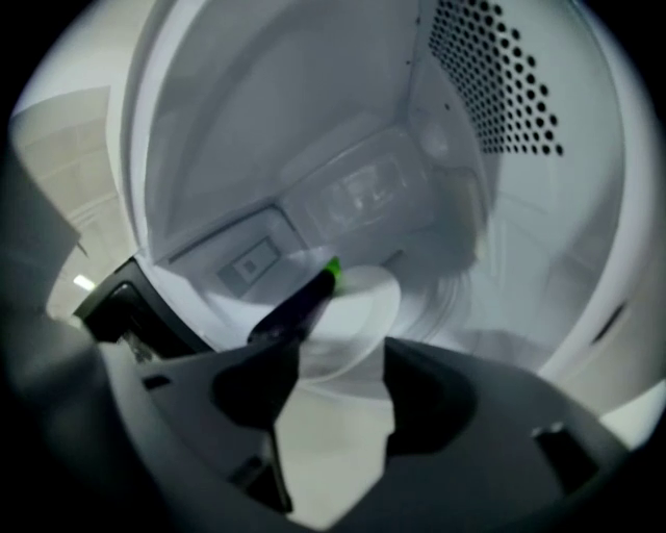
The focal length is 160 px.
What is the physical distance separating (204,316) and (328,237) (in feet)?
0.806

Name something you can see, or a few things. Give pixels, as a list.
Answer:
- white plate (367,296)
- microwave (311,125)
- eggplant (296,303)

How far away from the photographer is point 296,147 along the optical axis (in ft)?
0.527

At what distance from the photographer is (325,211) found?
11.21 inches

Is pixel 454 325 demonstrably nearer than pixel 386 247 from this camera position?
Yes

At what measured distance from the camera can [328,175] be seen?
237mm

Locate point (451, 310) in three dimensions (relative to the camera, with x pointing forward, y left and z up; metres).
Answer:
(0.109, -0.095, -0.039)

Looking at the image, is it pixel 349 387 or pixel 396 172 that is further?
pixel 396 172

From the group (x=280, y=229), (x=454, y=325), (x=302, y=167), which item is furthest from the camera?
(x=280, y=229)

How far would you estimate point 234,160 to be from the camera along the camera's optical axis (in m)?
0.122

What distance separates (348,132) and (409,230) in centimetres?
17.2

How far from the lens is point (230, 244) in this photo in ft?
0.705

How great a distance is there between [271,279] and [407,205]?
26.7 cm

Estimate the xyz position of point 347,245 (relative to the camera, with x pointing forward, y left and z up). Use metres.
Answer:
(0.297, -0.022, 0.034)

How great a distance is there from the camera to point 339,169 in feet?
0.748

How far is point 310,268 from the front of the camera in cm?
31.3

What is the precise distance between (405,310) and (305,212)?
0.804 feet

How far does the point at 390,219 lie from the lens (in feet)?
0.834
